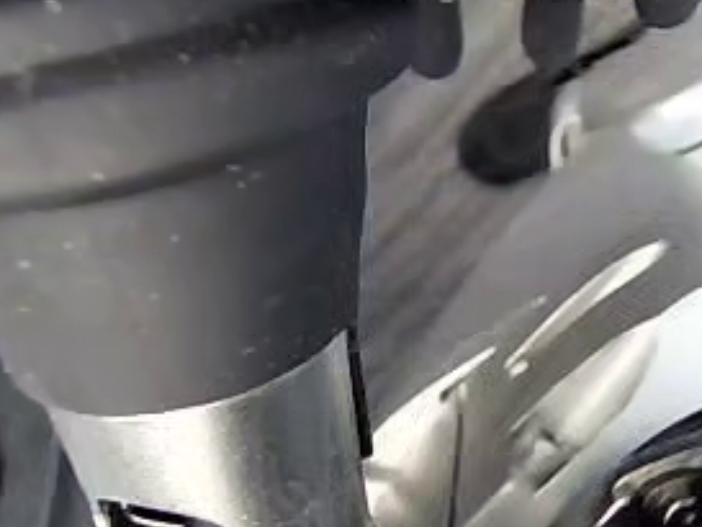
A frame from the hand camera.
<question>what is distance of pixel 160,65 to the camera</question>
<answer>3.8 centimetres.</answer>
<question>what is distance of pixel 451,235 to the camera</question>
<answer>62.5 centimetres.</answer>
<question>what is distance of pixel 636,353 to the camera</question>
<answer>12.7 centimetres.</answer>
<question>what is distance of pixel 595,497 to the camera</question>
<answer>11.5 centimetres.</answer>
